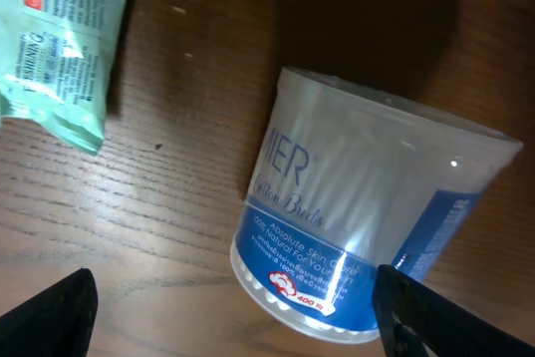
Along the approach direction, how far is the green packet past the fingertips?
Roughly 5 cm.

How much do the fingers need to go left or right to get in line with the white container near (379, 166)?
5 cm right, more or less.

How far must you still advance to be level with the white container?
Around 3 cm forward.

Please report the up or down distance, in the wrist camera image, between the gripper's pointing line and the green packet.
I'd say 6 cm up.

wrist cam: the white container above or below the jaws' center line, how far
About 3 cm up.

